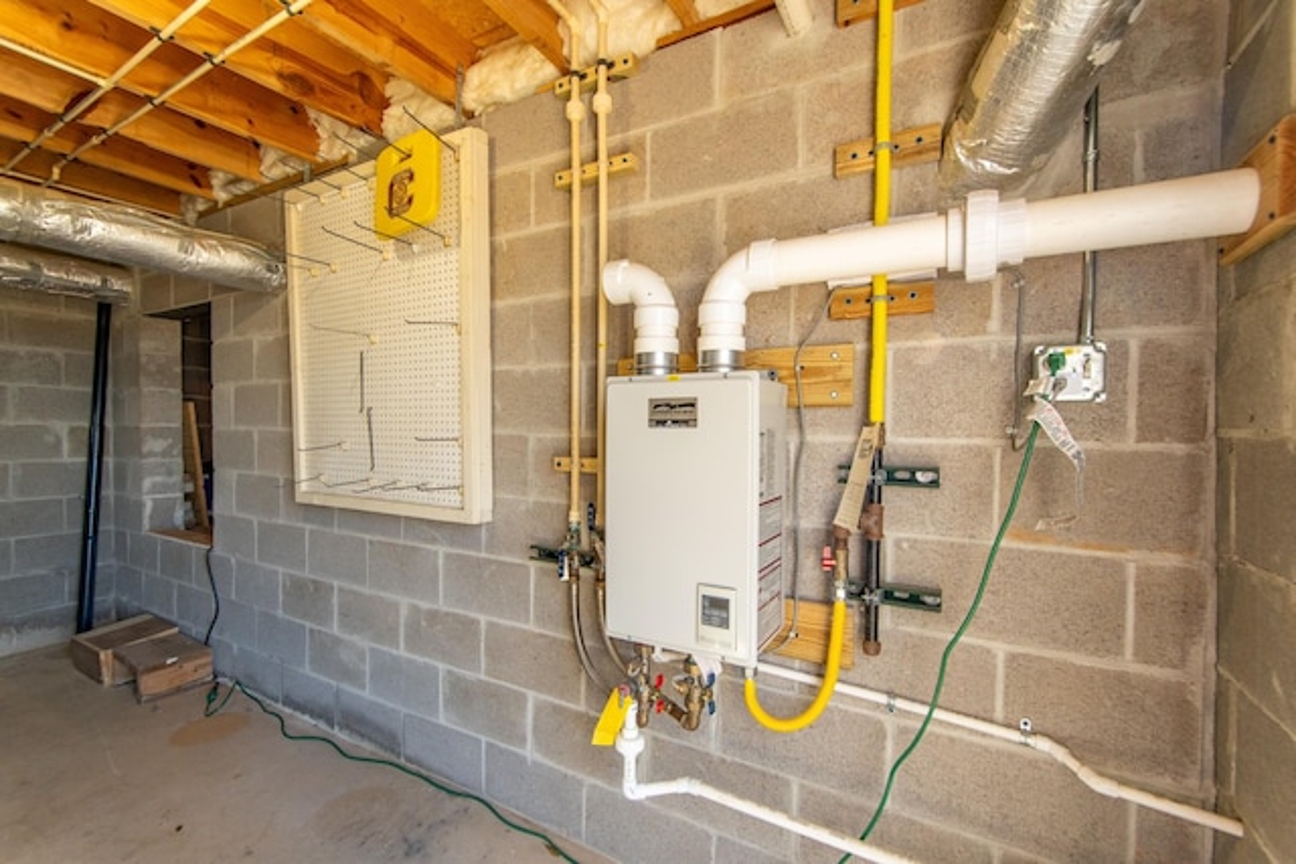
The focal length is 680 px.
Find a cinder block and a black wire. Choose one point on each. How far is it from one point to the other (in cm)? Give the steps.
Cinder block: at (1112, 715), depth ≈ 126.5 cm
Black wire: at (213, 597), depth ≈ 272.8 cm
Offset across the image ≈ 260.6 cm
Depth offset = 272.8 - 126.5 = 146.3 cm
Total distance = √(offset across the image² + depth offset²) = √(260.6² + 146.3²) = 298.9 cm
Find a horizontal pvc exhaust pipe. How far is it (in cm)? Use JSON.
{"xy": [975, 241], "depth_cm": 117.3}
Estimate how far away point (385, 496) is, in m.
2.063
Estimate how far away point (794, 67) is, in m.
1.487
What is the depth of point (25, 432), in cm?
304.6
